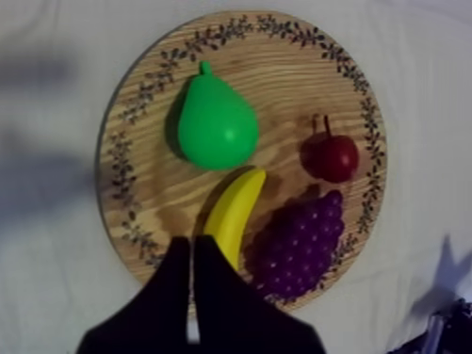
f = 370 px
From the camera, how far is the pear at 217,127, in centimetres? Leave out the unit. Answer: 30.0
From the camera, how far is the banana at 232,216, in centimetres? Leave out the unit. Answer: 33.3
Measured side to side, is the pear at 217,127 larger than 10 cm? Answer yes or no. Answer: no
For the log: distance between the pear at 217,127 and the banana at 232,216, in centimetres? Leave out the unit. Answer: 8.5
